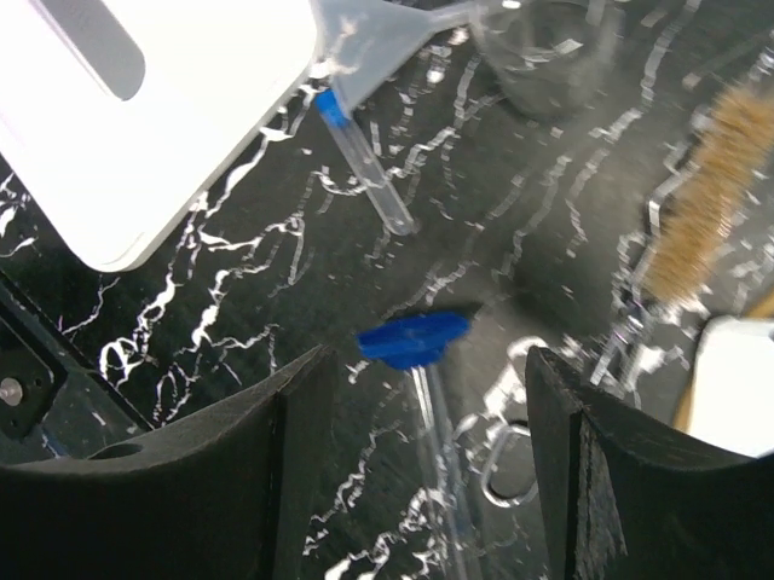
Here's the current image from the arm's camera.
Q1. Determine if the end effector, advanced 1.3 inches along its pointing direction, would still be short of the bristle brush at 716,199.
A1. Yep.

Q2. Determine if the end effector, advanced 2 inches along its pointing direction, would still be short of the small white card box at 770,381.
A2. Nope.

Q3. left or right of the gripper, the bristle brush at 716,199?
A3. Right!

Q4. do i go right to grab the small white card box at 770,381?
A4. Yep.

